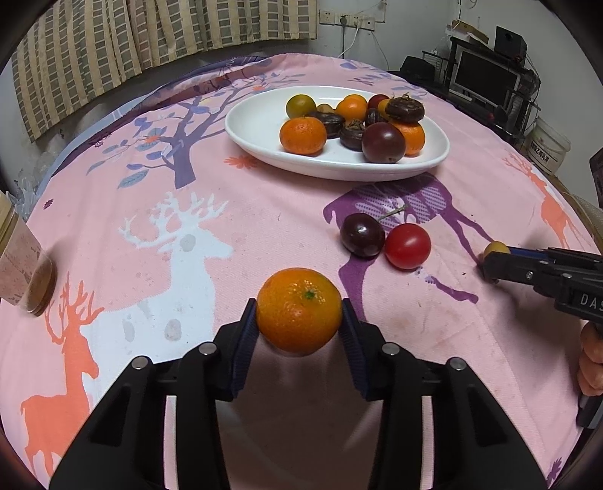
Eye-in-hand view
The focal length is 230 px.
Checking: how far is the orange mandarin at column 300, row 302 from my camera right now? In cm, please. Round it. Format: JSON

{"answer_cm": 10}

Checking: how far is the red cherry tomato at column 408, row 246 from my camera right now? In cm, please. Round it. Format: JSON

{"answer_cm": 13}

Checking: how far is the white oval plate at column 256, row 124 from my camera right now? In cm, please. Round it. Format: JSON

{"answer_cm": 24}

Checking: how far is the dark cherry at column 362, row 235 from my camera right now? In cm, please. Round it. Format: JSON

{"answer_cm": 13}

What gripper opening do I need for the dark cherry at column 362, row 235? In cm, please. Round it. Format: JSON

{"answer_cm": 3}

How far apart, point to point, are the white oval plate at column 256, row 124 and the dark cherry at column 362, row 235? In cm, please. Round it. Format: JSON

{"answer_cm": 20}

